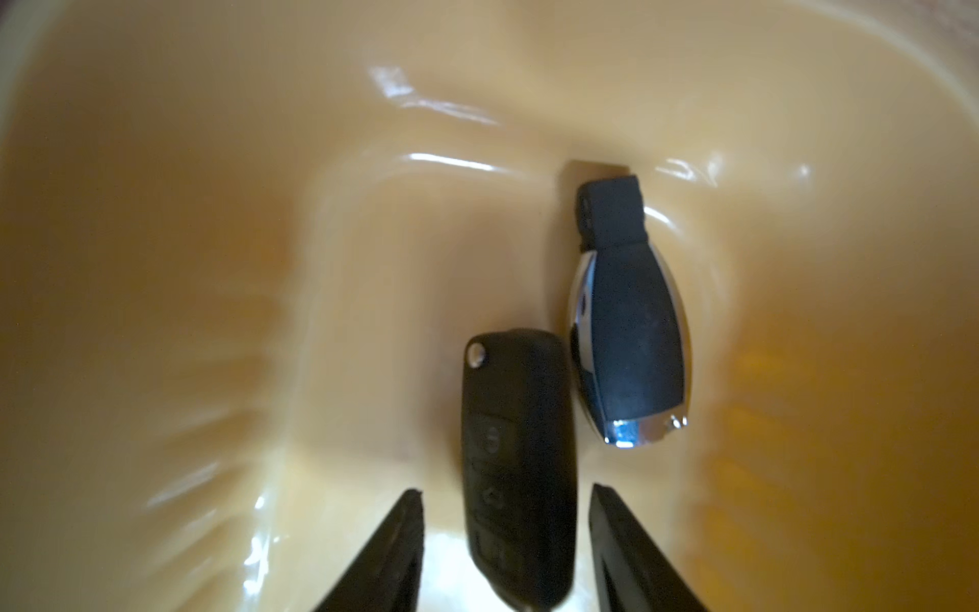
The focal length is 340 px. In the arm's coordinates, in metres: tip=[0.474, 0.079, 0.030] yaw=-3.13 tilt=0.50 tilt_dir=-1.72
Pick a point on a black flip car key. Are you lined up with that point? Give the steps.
Black flip car key: at (516, 450)
Where the gripper would land: (502, 503)
Offset right in the image ~ 0.002 m
Offset up in the image ~ 0.018 m
Image right, in the arm's axes = (cos(yaw), sin(yaw)) = (cos(-3.13), sin(-3.13)) = (-1.000, -0.012)
Image up, in the arm's axes = (-sin(yaw), cos(yaw)) = (0.012, -1.000)
Move = offset right * image right + offset up * image up = 0.002 * (-1.000, -0.012) + 0.018 * (0.012, -1.000) = (-0.002, -0.018) m
Target = tip + move = (0.474, 0.079) + (-0.002, -0.018) = (0.472, 0.061) m
Length of the move = sqrt((-0.002)**2 + (-0.018)**2) = 0.018 m
Lined up (within 0.02 m)? 0.018 < 0.02, so yes
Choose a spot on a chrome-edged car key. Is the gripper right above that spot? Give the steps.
Chrome-edged car key: at (630, 338)
Where the gripper would land: (502, 503)
Offset right in the image ~ 0.037 m
Offset up in the image ~ 0.042 m
Image right, in the arm's axes = (cos(yaw), sin(yaw)) = (cos(-3.13), sin(-3.13)) = (-1.000, -0.012)
Image up, in the arm's axes = (-sin(yaw), cos(yaw)) = (0.012, -1.000)
Move = offset right * image right + offset up * image up = 0.037 * (-1.000, -0.012) + 0.042 * (0.012, -1.000) = (-0.036, -0.042) m
Target = tip + move = (0.474, 0.079) + (-0.036, -0.042) = (0.438, 0.037) m
Length of the move = sqrt((-0.036)**2 + (-0.042)**2) = 0.055 m
Lined up (within 0.02 m)? 0.055 >= 0.02, so no
